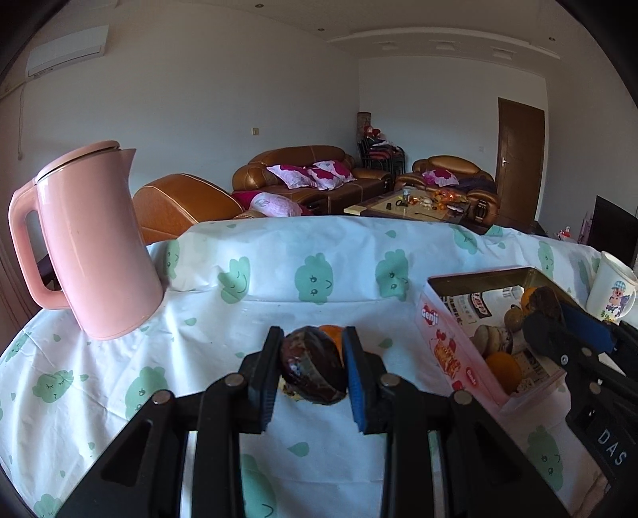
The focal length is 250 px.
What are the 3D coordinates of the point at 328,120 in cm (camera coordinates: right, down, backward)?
(26.4, -240.8, -330.8)

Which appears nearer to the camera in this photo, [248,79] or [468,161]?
[248,79]

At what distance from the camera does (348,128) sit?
3.754 m

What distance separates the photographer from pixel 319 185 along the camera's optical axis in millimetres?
2434

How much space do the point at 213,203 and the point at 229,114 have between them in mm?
1776

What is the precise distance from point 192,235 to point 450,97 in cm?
459.4

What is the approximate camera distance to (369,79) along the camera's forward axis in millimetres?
3461

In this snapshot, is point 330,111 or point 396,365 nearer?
point 396,365

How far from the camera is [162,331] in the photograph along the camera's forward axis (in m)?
0.221

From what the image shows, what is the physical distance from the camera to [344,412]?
154 millimetres

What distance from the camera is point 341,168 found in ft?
9.727

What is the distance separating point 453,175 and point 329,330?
3.777m

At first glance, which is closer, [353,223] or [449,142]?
[353,223]

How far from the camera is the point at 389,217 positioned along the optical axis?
1.528 m

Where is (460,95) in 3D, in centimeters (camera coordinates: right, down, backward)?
(249.2, -297.7, -268.5)

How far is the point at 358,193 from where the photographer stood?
2.666m

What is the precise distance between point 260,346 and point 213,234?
172 mm
